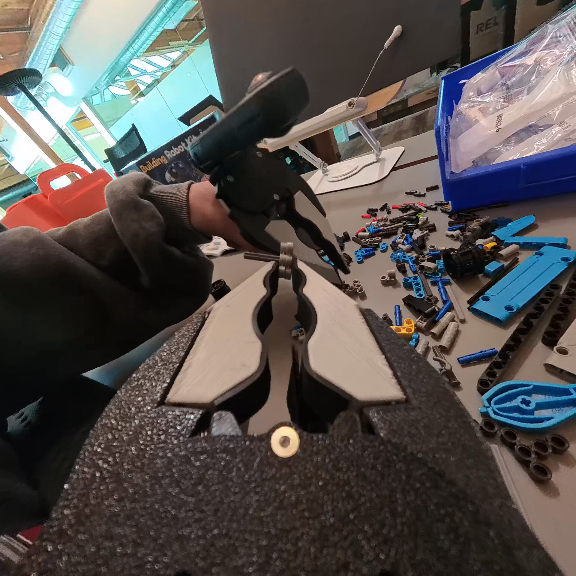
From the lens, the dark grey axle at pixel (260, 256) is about 17.1 cm away.
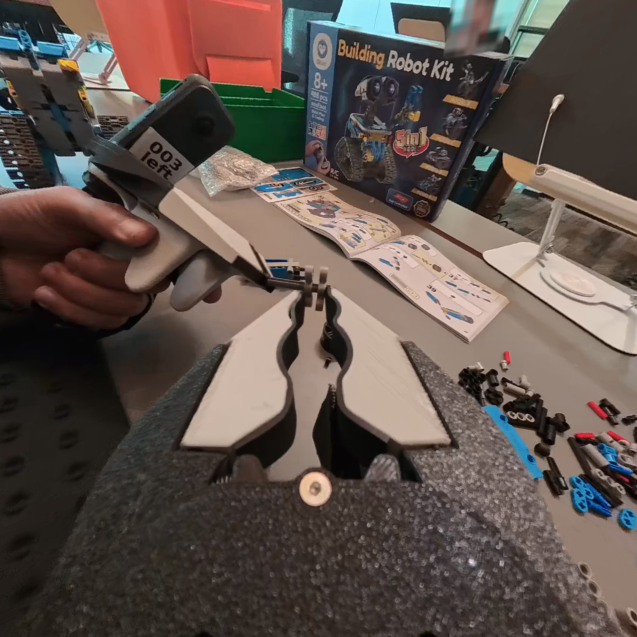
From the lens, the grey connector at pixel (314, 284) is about 13.7 cm away.
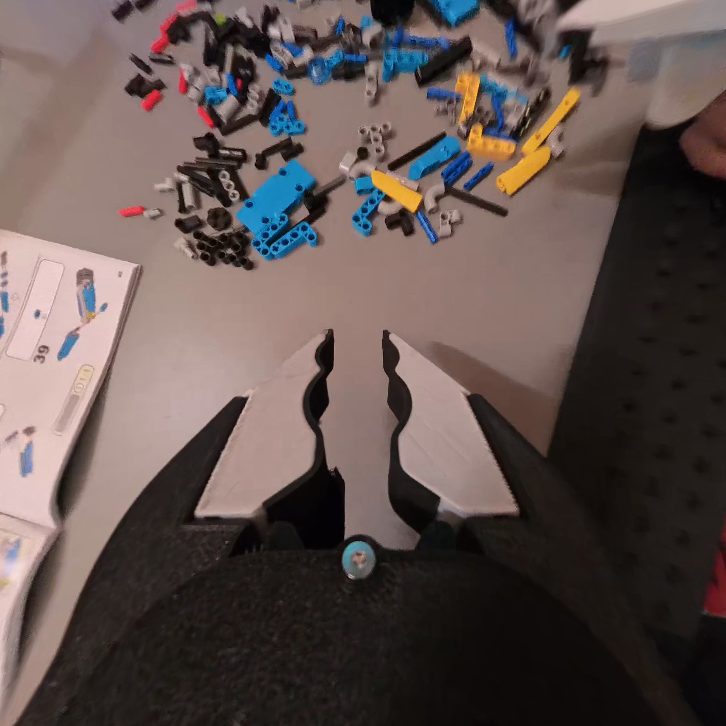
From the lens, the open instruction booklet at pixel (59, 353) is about 20.8 cm away.
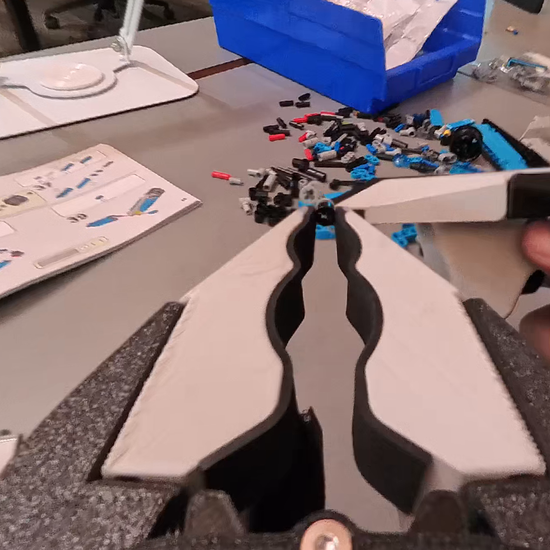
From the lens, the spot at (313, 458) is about 22.4 cm away.
